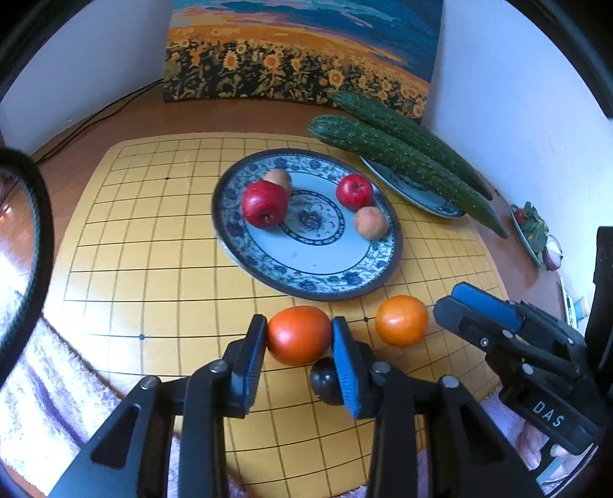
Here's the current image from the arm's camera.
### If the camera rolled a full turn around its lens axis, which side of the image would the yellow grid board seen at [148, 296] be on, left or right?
Left.

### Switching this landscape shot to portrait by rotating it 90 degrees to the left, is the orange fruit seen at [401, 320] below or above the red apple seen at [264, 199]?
Above.

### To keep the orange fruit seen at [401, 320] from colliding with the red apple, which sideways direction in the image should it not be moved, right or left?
Left.

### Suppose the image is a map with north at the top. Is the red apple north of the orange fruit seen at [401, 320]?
Yes.

